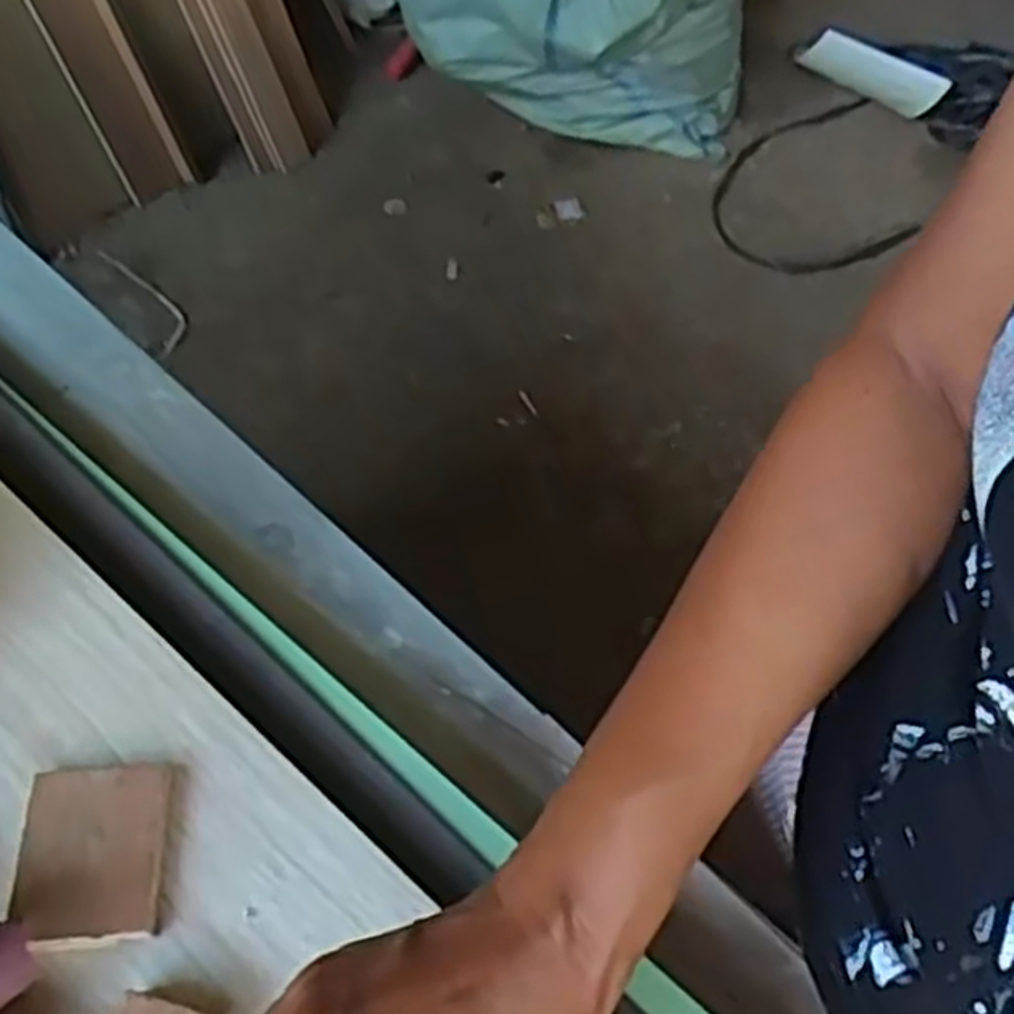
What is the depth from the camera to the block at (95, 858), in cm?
41.4
